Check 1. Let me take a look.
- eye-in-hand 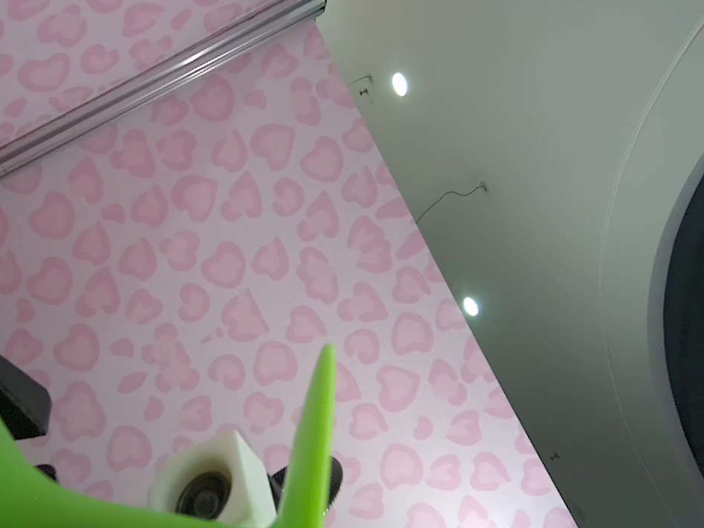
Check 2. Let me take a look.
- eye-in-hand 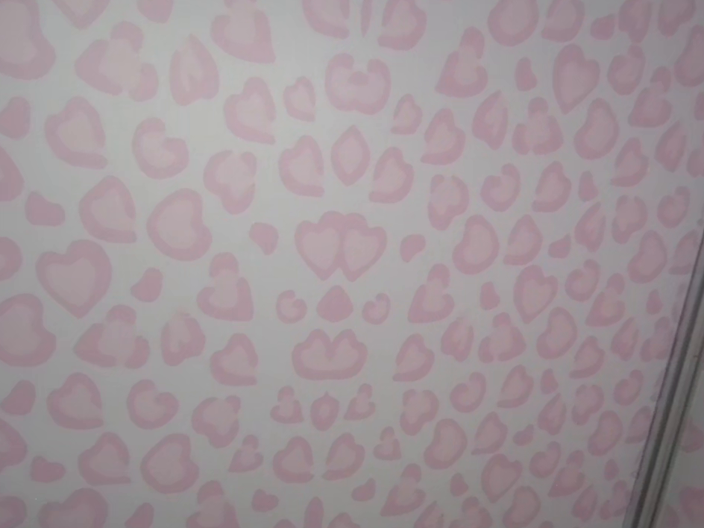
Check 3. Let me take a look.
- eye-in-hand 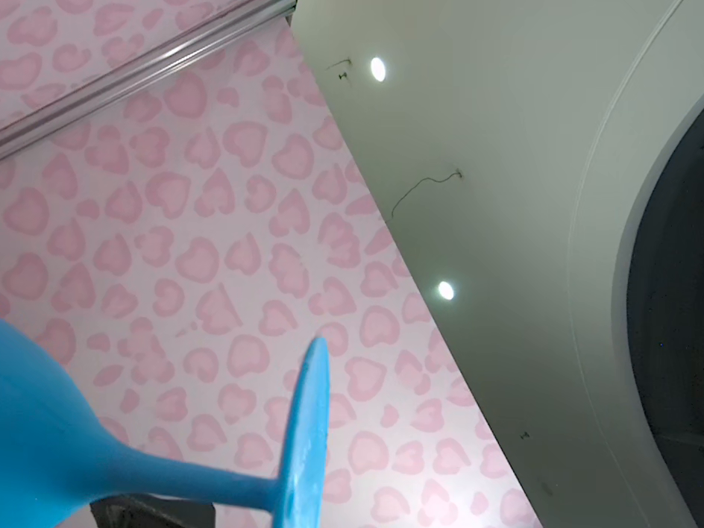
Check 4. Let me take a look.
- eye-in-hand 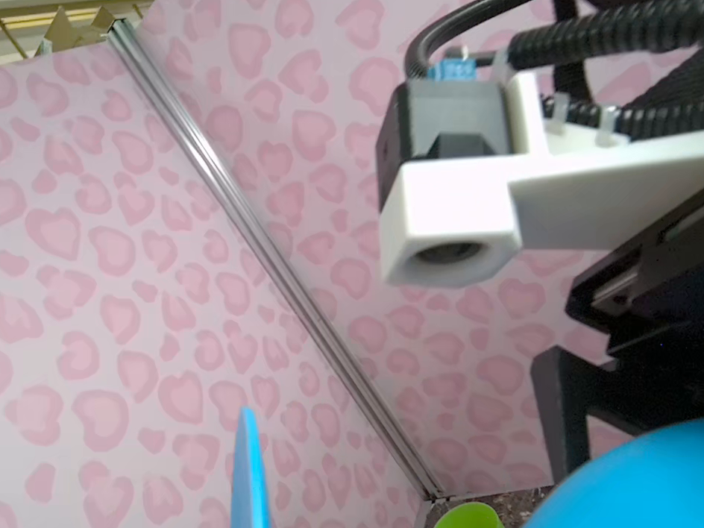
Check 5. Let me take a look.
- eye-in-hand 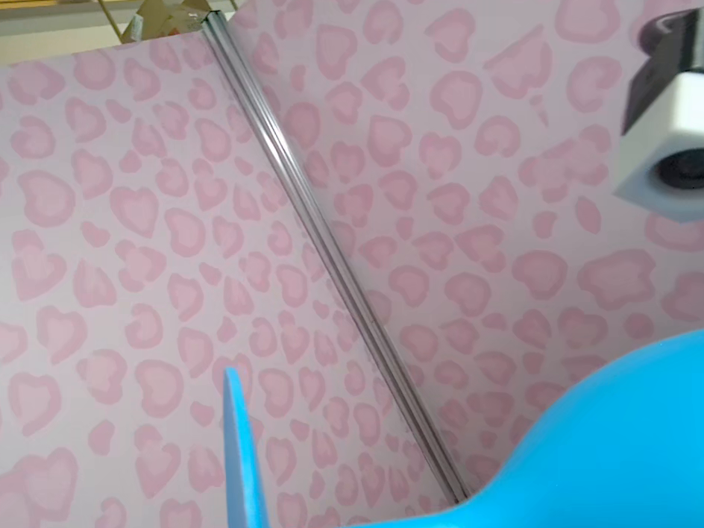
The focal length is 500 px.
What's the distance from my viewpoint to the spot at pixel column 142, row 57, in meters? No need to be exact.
0.76 m.
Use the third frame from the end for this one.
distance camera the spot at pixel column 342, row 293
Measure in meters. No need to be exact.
0.87 m.
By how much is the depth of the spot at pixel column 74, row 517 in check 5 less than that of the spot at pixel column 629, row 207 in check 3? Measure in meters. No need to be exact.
1.50 m.
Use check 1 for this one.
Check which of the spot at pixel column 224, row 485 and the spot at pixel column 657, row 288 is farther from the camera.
The spot at pixel column 657, row 288.
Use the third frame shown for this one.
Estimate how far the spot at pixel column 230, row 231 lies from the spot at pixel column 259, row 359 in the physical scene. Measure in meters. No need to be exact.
0.21 m.
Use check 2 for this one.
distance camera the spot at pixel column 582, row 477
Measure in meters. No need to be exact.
0.86 m.
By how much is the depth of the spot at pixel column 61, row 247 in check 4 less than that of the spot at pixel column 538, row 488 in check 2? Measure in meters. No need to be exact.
0.22 m.
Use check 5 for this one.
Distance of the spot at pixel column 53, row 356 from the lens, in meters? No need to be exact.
0.52 m.
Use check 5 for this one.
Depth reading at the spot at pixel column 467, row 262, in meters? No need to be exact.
0.84 m.
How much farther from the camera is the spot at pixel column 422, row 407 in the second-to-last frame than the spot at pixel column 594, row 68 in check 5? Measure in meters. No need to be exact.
0.24 m.
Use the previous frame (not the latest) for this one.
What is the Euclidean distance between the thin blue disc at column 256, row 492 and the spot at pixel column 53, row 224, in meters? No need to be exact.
0.64 m.
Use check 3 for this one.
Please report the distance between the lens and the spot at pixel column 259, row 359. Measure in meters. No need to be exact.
0.82 m.
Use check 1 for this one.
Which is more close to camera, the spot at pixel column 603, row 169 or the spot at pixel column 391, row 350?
The spot at pixel column 391, row 350.
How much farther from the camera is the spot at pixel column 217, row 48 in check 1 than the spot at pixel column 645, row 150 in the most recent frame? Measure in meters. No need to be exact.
0.64 m.
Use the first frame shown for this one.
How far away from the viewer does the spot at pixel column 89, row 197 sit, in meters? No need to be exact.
0.76 m.
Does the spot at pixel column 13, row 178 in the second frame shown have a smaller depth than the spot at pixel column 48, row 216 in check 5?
Yes.
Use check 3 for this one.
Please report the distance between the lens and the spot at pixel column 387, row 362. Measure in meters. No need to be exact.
0.88 m.
